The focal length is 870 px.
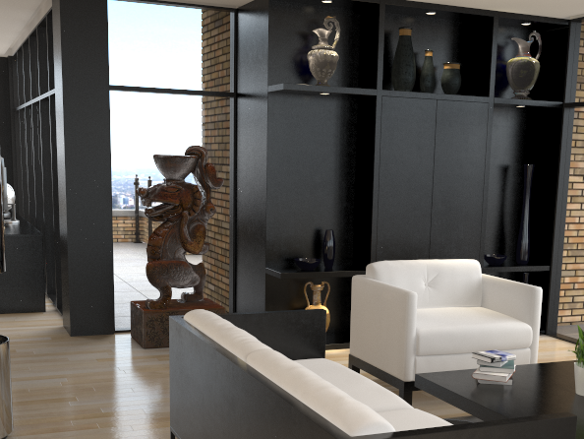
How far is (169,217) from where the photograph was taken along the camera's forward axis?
707 centimetres

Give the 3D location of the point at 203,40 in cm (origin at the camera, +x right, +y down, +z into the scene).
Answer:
(-74, -148, 765)

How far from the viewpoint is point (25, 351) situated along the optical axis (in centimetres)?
669

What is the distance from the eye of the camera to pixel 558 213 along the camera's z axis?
763 centimetres

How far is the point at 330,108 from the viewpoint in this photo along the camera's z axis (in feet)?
23.5

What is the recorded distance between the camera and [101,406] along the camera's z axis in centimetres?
526

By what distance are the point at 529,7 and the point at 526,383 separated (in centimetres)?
360

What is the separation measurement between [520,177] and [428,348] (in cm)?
319

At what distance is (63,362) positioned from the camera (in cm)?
636

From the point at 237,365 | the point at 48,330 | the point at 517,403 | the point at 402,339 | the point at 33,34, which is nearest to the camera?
the point at 237,365

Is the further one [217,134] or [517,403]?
[217,134]

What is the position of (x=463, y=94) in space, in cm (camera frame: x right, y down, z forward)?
(148, -107, 761)

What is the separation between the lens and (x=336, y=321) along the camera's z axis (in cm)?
733

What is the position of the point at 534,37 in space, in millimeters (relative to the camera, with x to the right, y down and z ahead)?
(2146, -1592, 7830)

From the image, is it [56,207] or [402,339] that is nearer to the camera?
[402,339]

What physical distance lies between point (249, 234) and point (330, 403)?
16.1ft

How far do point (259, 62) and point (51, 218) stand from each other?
3.21 metres

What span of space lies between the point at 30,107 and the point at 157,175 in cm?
376

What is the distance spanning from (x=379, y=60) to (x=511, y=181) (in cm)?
183

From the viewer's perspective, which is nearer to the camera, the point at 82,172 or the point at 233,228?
the point at 82,172

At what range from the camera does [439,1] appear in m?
6.96

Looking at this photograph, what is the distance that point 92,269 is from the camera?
24.0 feet

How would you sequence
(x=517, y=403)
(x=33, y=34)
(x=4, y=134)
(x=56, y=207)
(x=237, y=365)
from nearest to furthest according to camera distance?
(x=237, y=365) < (x=517, y=403) < (x=56, y=207) < (x=33, y=34) < (x=4, y=134)
